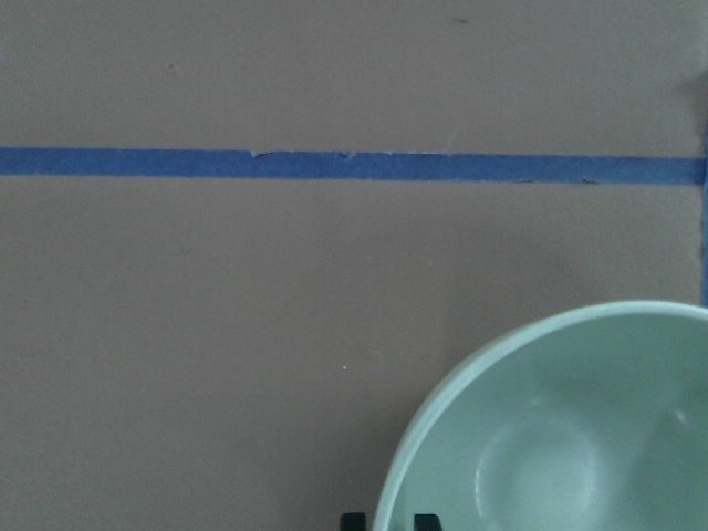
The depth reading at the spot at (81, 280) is 18.0 centimeters.
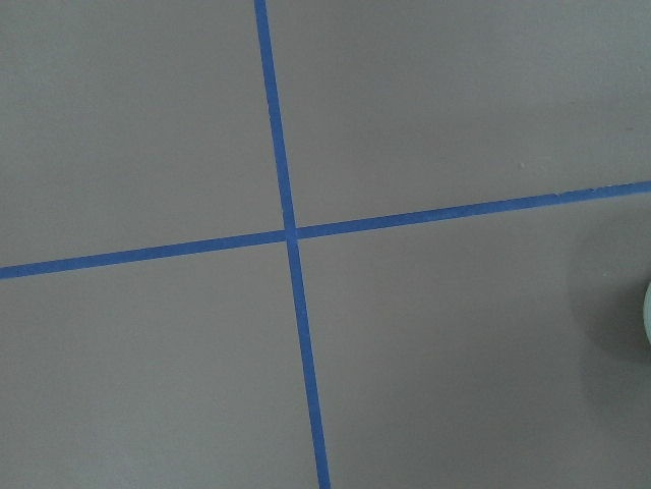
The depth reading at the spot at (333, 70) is 41.3 centimeters.
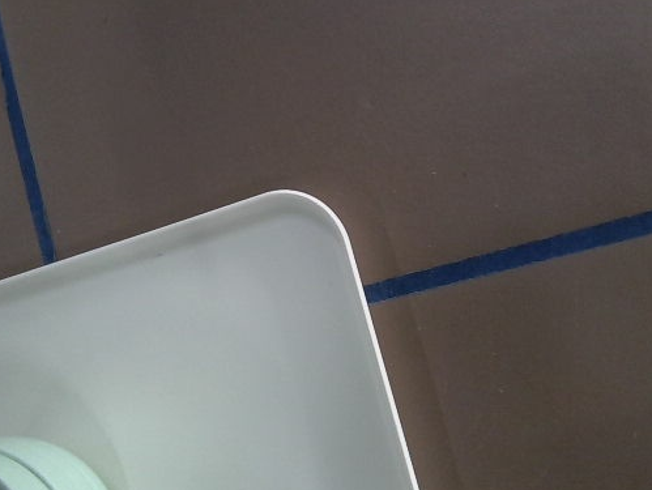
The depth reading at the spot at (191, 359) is 32.7 centimeters.
